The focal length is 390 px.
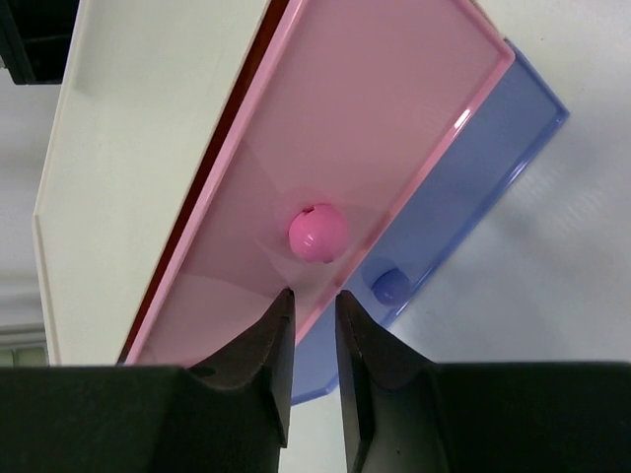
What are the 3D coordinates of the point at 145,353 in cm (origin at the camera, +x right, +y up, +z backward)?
(-6.2, -3.9, -13.4)

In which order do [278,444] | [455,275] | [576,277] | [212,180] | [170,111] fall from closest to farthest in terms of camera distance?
[278,444] → [212,180] → [170,111] → [576,277] → [455,275]

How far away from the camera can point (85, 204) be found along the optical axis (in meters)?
0.184

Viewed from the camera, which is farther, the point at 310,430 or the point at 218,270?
the point at 310,430

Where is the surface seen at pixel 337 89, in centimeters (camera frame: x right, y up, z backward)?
(0.4, 4.0, -10.1)

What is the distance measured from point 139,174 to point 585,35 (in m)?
0.203

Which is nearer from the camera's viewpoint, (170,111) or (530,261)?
(170,111)

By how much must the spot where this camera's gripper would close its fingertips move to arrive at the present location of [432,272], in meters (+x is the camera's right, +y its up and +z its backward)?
(0.065, 0.004, -0.072)

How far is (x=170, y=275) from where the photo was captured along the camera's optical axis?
116 mm

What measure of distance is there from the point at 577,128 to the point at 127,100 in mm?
197

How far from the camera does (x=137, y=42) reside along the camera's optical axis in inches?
6.04

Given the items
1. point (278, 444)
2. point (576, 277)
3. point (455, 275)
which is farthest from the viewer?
point (455, 275)

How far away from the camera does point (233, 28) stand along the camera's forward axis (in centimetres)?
10.0

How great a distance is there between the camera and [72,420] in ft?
0.103

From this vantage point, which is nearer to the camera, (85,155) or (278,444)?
(278,444)

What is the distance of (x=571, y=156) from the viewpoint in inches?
6.97

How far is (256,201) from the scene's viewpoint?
11.2cm

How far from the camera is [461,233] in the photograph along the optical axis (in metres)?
0.205

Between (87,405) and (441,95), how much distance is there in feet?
0.386

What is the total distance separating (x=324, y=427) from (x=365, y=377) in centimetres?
23.2

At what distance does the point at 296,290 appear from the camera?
14.4 centimetres

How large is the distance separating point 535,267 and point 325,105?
0.457 feet

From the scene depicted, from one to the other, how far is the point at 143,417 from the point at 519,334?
19.5 centimetres

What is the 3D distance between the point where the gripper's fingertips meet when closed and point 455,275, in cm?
10.0

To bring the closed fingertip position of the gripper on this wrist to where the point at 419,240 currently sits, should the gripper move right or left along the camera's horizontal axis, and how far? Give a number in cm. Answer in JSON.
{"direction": "right", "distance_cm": 5.1}

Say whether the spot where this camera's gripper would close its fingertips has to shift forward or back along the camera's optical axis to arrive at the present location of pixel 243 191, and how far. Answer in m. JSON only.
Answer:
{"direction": "back", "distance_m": 0.041}

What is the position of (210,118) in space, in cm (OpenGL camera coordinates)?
(-3.0, 3.3, -10.5)
